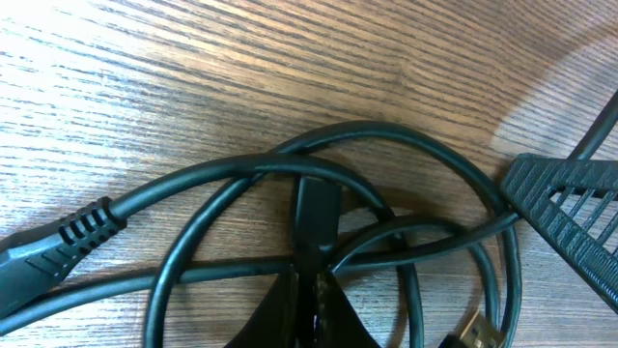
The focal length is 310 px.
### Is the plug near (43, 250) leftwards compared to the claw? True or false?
true

